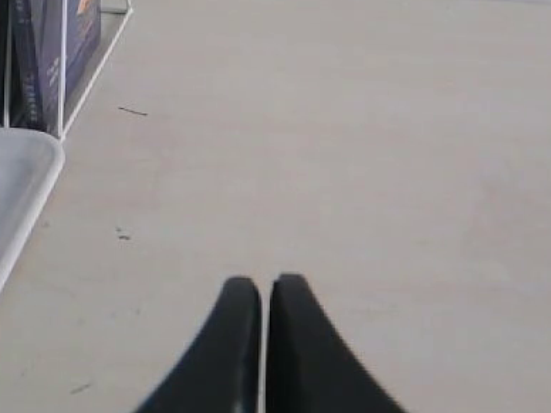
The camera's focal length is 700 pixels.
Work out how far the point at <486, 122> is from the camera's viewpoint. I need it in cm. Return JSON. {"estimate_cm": 48.7}
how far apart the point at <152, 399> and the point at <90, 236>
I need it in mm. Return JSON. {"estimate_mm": 315}
